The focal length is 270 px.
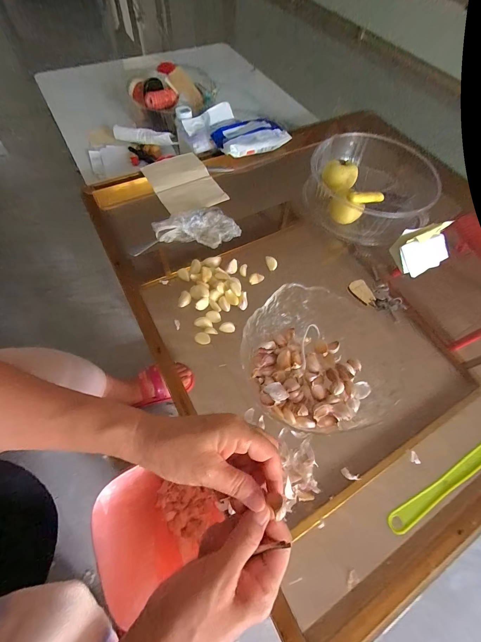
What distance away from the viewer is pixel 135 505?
46.9 cm

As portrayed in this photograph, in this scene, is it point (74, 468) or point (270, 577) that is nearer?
point (270, 577)

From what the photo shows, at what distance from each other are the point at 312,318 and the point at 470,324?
82.3 cm

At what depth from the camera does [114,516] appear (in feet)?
1.425

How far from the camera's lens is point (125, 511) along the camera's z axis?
0.450m

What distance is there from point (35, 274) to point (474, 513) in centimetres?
124.0

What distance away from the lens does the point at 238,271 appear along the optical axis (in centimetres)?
47.2

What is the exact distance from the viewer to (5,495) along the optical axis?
352mm

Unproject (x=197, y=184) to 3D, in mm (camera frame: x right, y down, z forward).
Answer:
(-91, -290, 583)

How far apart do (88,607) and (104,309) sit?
73.8 cm

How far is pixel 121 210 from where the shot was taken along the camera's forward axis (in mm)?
611

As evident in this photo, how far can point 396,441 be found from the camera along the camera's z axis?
73.1 centimetres

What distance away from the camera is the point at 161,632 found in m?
0.185

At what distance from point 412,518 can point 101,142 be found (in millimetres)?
1008

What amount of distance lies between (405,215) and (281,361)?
1.150 feet

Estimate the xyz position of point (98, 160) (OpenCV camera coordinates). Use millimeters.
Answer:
(-350, -397, 679)

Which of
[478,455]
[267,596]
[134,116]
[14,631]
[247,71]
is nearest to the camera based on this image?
[267,596]

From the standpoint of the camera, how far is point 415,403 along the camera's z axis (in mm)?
792

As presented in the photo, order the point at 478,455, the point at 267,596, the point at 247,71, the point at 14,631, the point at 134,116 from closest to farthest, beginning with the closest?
the point at 267,596, the point at 14,631, the point at 478,455, the point at 134,116, the point at 247,71

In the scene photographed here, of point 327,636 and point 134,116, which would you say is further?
point 134,116

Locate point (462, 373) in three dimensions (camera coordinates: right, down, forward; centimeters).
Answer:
(66.8, 15.8, 82.5)

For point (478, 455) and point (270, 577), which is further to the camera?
point (478, 455)

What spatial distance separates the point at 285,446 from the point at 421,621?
614 millimetres
